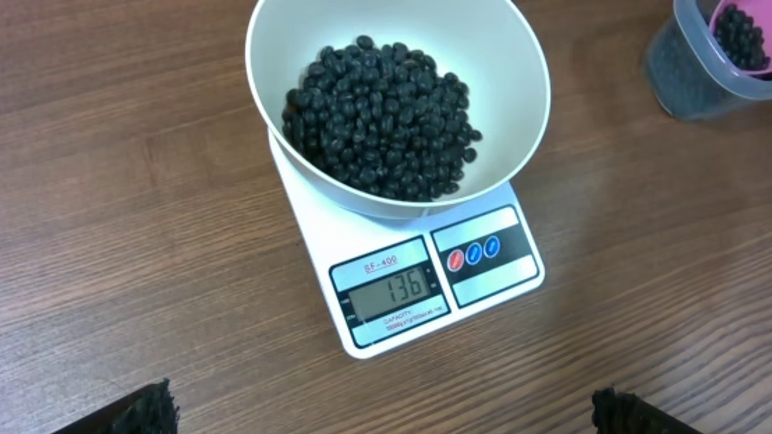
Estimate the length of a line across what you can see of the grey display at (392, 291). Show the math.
Real size ≈ 4.9 cm
Edges: (354, 306), (424, 280)
Size in pixels = √((424 - 354)² + (306 - 280)²) = 75 px
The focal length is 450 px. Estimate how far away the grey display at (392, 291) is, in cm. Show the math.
Depth = focal length · real size / size in pixels = 450 · 4.9 / 75 = 29.4 cm
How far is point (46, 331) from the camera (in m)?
0.266
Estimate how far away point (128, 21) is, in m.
0.330
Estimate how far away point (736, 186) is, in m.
0.401
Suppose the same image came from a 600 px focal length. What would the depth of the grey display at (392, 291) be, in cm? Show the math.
Depth = focal length · real size / size in pixels = 600 · 4.9 / 75 = 39.2 cm
